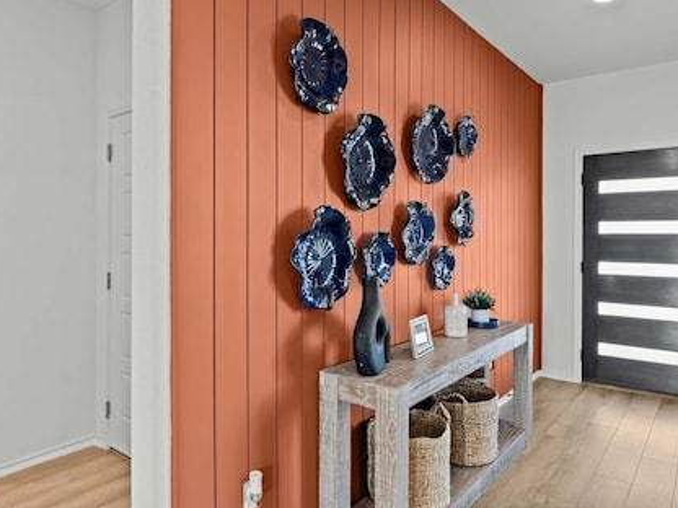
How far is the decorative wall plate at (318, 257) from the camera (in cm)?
193.3
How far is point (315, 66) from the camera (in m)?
1.950
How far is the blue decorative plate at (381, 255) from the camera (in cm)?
222.9
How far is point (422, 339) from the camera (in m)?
2.270
